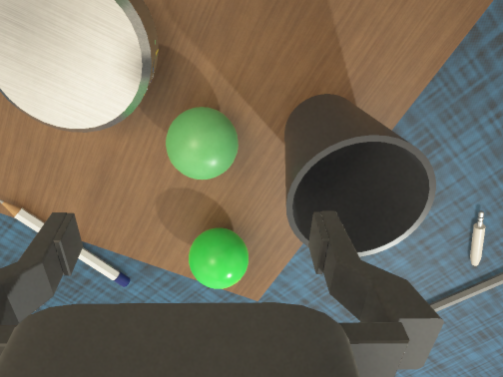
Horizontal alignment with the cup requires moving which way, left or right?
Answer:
Right
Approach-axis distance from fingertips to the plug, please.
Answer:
0.114m
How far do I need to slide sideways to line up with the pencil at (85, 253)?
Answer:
0.094m left
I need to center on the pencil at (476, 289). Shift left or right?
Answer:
Right
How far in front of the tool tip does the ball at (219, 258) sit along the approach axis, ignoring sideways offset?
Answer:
0.081m
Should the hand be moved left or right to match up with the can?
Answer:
Left
